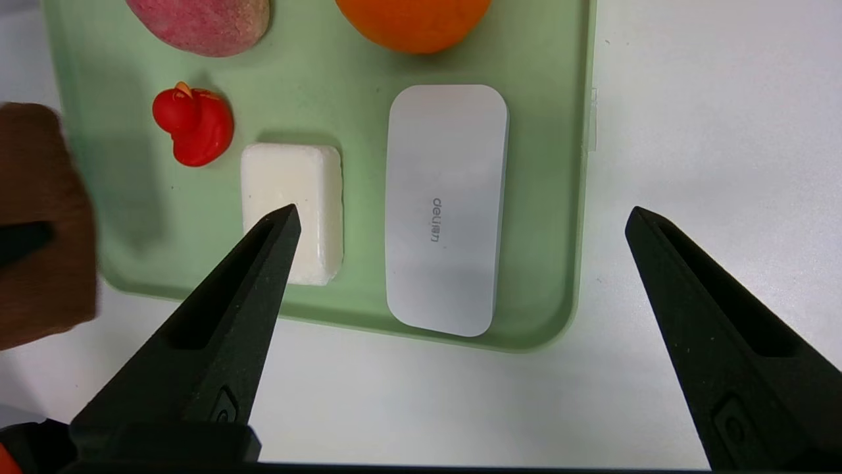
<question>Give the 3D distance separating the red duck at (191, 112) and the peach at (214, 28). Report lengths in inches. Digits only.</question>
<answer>2.4</answer>
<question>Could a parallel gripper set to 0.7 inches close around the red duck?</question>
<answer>no</answer>
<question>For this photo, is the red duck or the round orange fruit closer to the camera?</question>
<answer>round orange fruit</answer>
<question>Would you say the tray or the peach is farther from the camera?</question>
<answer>tray</answer>
